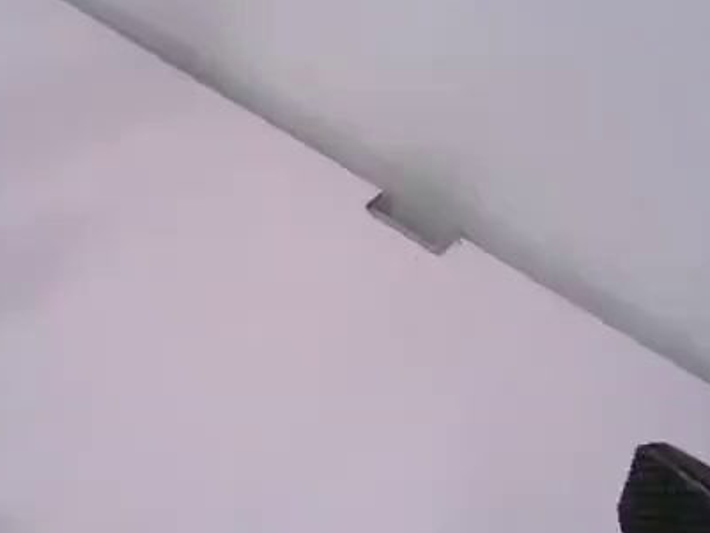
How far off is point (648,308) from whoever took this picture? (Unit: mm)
That's 475 mm.
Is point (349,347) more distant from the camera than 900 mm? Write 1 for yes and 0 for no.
0
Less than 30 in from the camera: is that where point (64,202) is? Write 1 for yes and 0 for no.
1
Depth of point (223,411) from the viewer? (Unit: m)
Roughly 0.352 m from the viewpoint.
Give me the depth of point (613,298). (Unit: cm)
Close to 48.4 cm.
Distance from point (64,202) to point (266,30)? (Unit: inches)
It comes to 8.5 in.
